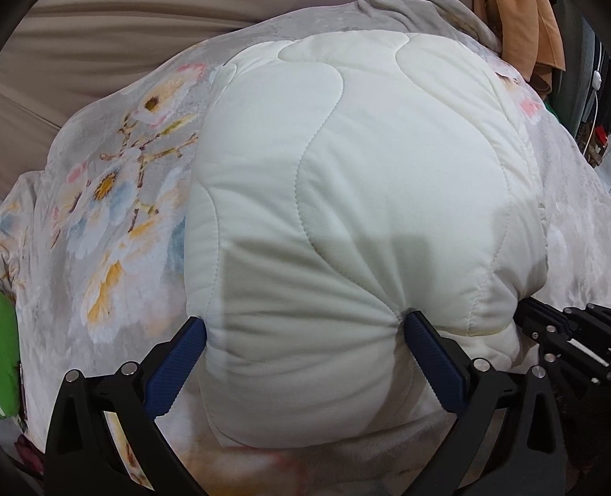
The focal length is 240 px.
In this picture, how far from the camera is the point at column 120, row 182? 0.304 metres
What distance separates the point at column 365, row 140 from the camera? 0.102 metres
How far does the camera sit from the point at column 381, row 400? 0.102 metres
Tell me the distance from the camera to the point at column 424, row 313. 0.105 metres
What's the camera depth reading for the point at column 219, row 348? 0.110 metres
How far is the point at column 309, row 396 from where the picture was taken? 0.101 metres
How far is the point at column 219, row 348 to the point at column 309, row 396? 0.051 metres
What's the range from the camera to the point at column 487, row 130? 0.092 metres
